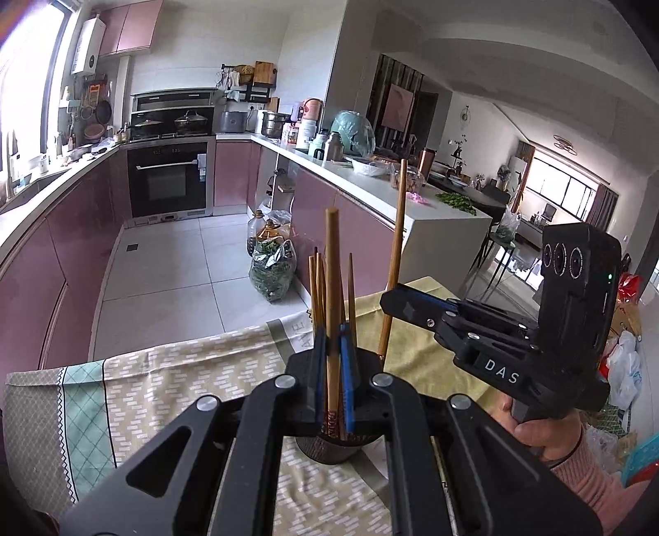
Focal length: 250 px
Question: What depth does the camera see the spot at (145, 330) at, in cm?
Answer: 107.1 cm

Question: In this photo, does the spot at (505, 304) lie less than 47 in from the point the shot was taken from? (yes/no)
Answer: No

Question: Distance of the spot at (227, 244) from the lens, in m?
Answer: 1.900 m

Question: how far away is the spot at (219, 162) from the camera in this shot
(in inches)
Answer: 78.1 in

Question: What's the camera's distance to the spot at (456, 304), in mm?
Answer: 171 mm

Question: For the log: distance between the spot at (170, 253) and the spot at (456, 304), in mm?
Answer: 1990 mm

